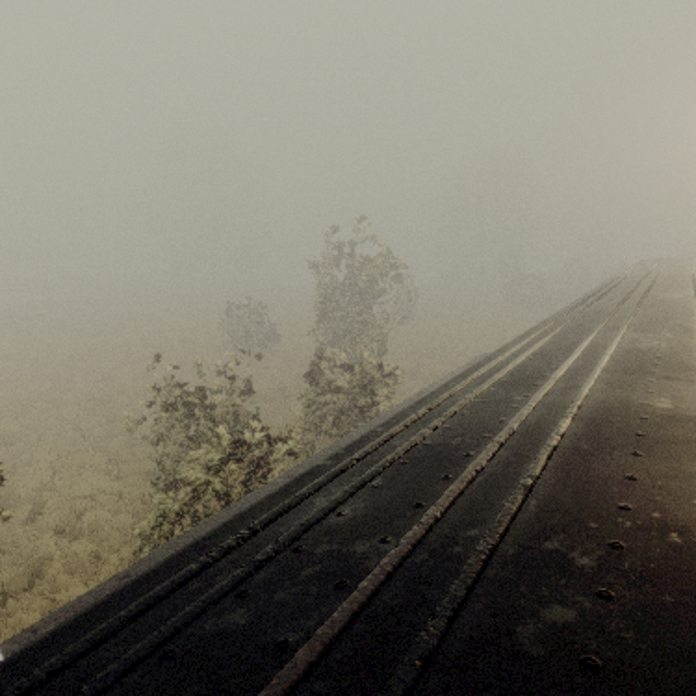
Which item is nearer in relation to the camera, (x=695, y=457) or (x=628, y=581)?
(x=628, y=581)

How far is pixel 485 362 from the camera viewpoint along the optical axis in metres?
6.05

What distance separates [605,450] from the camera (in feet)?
9.84

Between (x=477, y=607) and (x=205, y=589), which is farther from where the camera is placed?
(x=205, y=589)

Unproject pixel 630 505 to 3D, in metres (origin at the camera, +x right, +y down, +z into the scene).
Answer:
(1.18, 0.66, 2.37)

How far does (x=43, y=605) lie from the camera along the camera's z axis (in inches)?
437

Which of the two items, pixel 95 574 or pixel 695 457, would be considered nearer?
pixel 695 457

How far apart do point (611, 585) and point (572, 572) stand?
13 cm

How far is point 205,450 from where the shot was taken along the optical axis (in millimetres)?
11227

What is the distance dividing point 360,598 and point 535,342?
17.9 feet

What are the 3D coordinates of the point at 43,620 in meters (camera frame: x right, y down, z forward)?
(-1.08, 0.98, 2.24)

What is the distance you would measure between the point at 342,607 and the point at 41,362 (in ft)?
102

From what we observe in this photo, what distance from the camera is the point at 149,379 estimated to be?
26192mm

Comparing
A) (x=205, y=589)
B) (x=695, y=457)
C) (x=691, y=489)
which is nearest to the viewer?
(x=205, y=589)

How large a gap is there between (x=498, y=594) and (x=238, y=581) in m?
0.94

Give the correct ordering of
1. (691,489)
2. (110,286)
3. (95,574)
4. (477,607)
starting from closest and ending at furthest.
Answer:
(477,607) < (691,489) < (95,574) < (110,286)

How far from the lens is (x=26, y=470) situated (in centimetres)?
1627

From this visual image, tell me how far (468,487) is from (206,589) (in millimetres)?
1214

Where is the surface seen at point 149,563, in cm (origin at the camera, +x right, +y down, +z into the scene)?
(-83, 91, 258)
